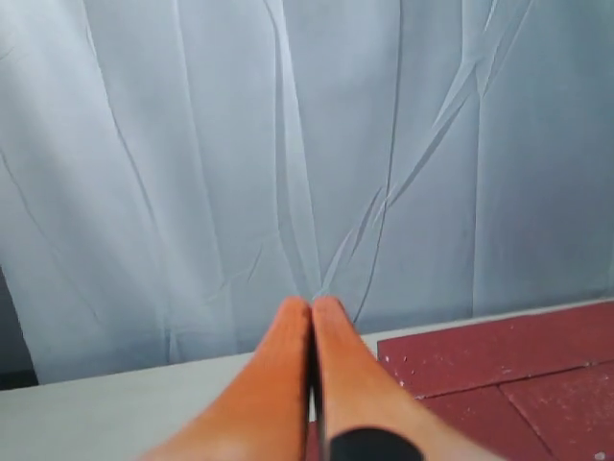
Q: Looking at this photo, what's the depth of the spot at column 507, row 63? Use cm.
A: approximately 68.5 cm
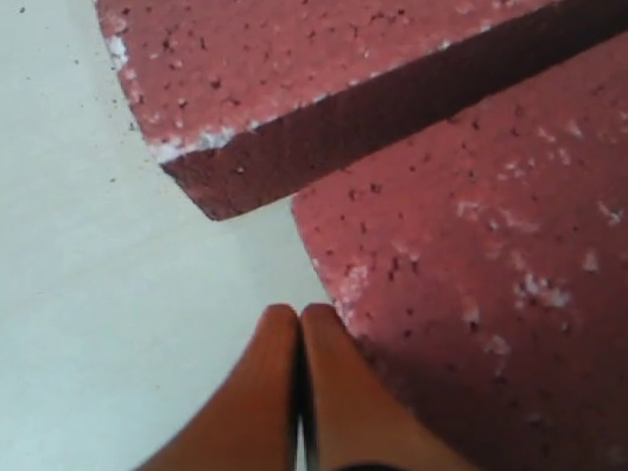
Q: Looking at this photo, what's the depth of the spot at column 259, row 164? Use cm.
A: approximately 13.4 cm
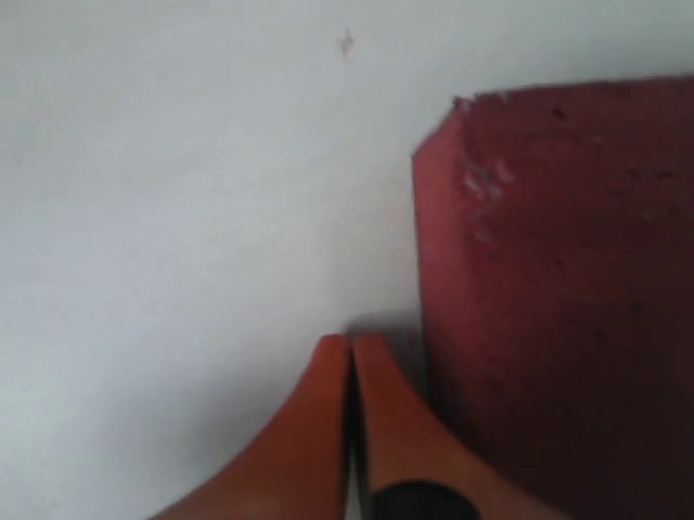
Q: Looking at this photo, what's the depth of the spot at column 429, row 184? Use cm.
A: approximately 11.2 cm
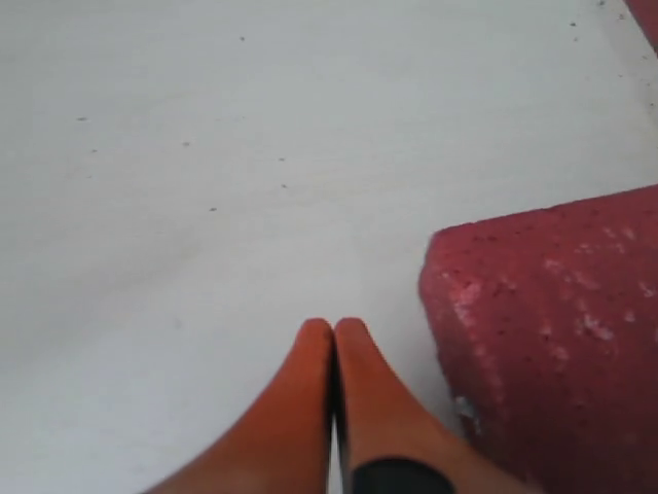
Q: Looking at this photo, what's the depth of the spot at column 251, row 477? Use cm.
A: approximately 6.1 cm
